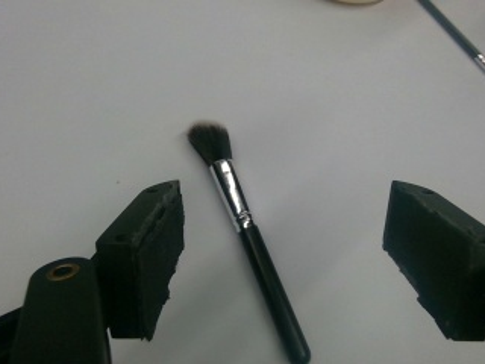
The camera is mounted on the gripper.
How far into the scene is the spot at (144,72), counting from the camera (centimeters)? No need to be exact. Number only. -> 25
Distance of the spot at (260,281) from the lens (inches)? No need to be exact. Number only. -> 7
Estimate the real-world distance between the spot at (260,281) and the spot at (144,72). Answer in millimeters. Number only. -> 174
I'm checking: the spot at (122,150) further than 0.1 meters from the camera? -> Yes
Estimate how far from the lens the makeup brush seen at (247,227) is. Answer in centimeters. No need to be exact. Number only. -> 19
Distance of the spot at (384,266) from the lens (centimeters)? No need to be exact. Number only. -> 19
